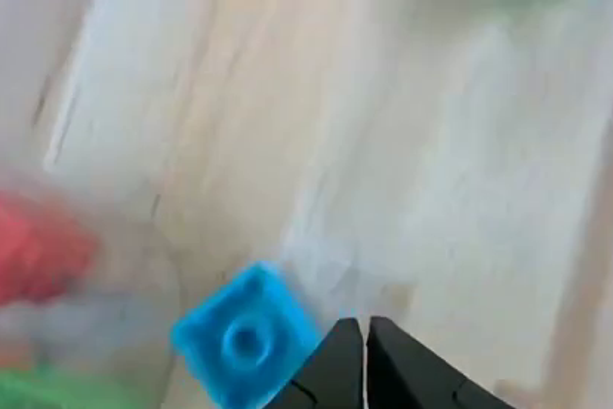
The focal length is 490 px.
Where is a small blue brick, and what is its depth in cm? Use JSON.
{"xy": [246, 338], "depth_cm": 13.2}
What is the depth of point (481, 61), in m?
0.149
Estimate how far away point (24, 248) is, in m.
0.131
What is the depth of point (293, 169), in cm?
15.5
